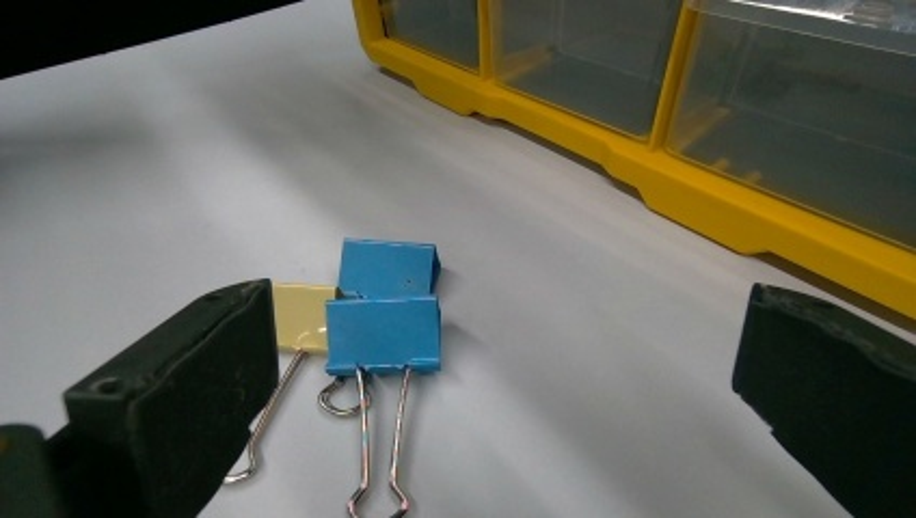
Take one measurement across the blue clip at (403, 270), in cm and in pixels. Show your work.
Actual span ≈ 4.1 cm
Edges: (342, 266), (437, 273)
Apparent span = sqrt((437 - 342)^2 + (273 - 266)^2) = 95 px
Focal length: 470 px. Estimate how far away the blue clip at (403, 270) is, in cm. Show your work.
Distance from the camera = focal length * actual span / apparent span = 470 * 4.1 / 95 = 20.3 cm
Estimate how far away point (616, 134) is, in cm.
23.9
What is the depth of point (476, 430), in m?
0.16
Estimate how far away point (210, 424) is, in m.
0.07
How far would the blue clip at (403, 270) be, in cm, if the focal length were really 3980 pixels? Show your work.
Distance from the camera = focal length * actual span / apparent span = 3980 * 4.1 / 95 = 171.8 cm
